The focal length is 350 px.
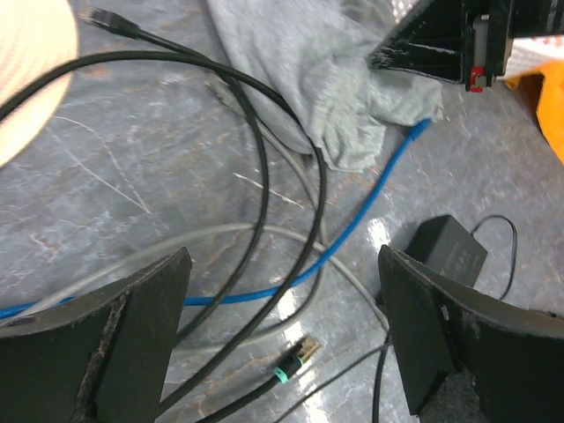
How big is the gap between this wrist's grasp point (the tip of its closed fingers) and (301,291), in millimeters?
154

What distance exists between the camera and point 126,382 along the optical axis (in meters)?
0.091

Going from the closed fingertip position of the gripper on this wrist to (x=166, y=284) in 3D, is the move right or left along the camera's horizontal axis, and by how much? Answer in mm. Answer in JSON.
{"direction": "left", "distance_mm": 40}

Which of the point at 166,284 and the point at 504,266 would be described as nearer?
the point at 166,284

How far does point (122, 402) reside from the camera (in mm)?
89

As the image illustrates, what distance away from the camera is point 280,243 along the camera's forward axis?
0.295 metres

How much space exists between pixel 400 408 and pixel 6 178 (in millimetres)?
363

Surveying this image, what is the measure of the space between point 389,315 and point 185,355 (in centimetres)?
17.8

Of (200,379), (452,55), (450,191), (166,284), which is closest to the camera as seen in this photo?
(166,284)

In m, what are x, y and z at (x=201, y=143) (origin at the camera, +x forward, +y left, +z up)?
(0.290, 0.072, 0.058)

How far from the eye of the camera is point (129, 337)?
0.302 feet

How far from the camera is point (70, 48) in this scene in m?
0.262

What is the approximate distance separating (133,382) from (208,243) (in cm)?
18.3

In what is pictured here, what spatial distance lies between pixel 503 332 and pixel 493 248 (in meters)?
0.364

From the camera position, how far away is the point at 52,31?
253 millimetres

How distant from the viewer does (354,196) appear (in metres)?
0.330

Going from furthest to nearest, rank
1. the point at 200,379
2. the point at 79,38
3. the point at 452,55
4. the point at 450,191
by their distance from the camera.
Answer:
the point at 450,191 > the point at 79,38 > the point at 452,55 > the point at 200,379

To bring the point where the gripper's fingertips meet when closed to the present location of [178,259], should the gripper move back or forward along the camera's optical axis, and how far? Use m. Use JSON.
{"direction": "back", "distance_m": 0.018}

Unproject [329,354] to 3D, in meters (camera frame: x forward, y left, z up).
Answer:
(0.292, -0.036, -0.120)

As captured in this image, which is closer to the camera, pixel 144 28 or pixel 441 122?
pixel 144 28

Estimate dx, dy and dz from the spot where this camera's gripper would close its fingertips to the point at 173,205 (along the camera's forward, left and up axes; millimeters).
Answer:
(123, 88, 24)

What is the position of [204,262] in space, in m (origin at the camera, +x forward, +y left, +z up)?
(0.272, 0.065, -0.039)

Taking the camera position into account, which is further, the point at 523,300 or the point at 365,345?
the point at 523,300

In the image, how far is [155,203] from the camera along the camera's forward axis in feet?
0.880

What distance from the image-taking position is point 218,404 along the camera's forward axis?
256mm

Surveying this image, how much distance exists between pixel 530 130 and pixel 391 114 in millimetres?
235

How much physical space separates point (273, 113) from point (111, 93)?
0.425 feet
